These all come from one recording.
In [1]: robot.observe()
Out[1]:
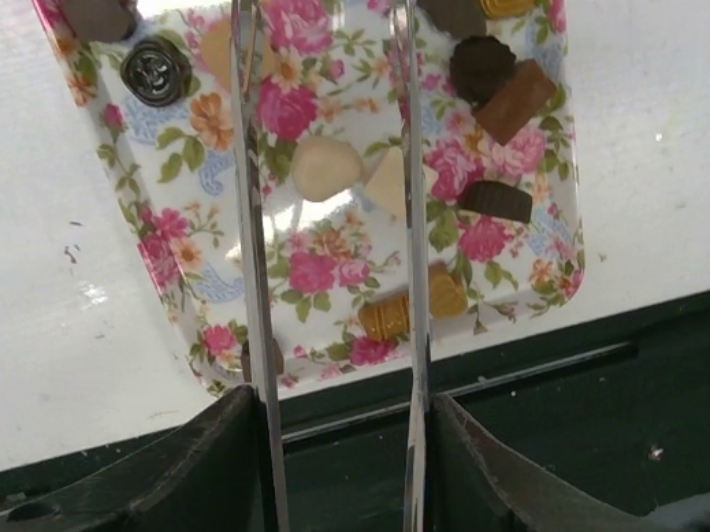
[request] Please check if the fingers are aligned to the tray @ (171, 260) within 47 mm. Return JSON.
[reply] {"estimate": false}
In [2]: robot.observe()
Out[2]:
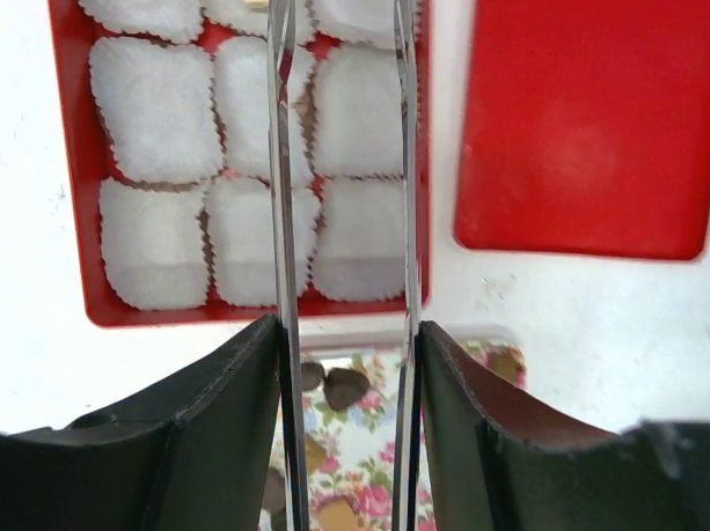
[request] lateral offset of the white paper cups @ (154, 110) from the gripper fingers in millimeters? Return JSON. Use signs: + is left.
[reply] {"left_mm": 125}
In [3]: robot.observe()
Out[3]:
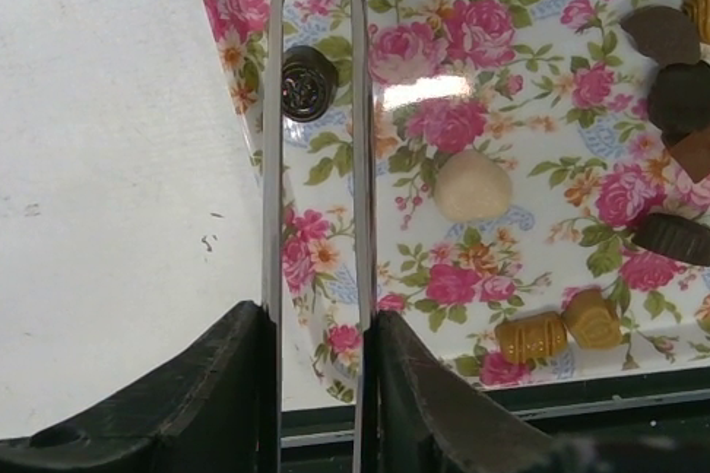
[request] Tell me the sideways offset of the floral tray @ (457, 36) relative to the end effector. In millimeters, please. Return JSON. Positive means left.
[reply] {"left_mm": -49}
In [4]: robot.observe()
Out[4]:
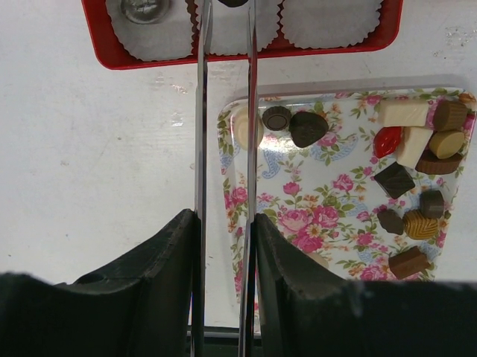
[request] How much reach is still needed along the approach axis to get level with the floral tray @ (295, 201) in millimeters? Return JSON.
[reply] {"estimate_mm": 111}
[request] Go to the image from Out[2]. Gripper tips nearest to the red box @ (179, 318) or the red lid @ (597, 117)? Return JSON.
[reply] {"estimate": "red box"}
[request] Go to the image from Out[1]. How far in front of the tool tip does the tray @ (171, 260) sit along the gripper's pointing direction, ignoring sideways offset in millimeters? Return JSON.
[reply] {"estimate_mm": 130}
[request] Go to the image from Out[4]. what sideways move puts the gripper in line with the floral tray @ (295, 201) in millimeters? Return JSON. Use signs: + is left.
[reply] {"left_mm": -63}
